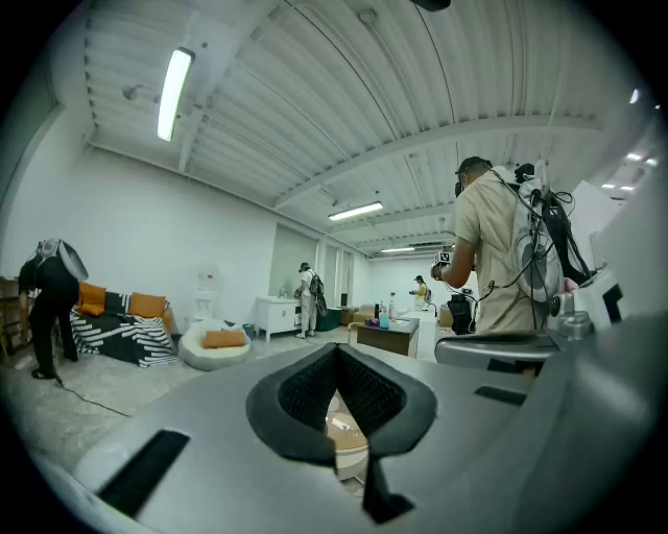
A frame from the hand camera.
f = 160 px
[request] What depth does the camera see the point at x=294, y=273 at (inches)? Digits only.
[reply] 154
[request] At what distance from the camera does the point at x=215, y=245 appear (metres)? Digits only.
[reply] 2.40
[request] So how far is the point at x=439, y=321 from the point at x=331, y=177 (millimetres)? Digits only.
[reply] 5002
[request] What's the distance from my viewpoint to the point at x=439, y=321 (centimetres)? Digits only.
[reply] 426
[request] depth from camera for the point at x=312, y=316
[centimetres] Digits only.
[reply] 330
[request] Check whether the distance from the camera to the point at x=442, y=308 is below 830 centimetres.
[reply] yes
